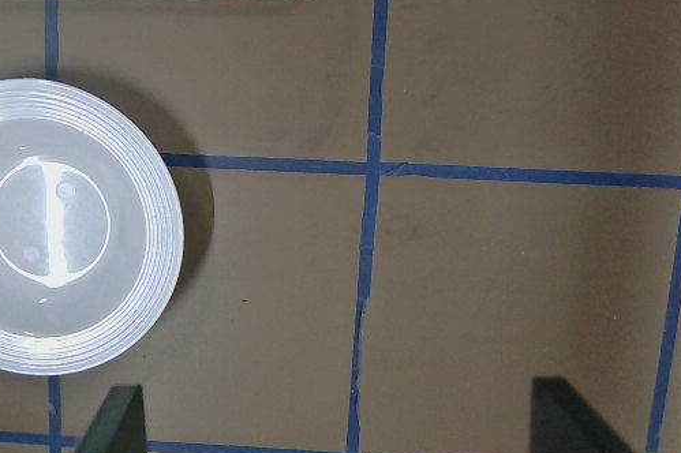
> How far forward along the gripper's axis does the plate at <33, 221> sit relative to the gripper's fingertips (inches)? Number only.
13
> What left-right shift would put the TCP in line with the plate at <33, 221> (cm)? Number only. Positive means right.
-21
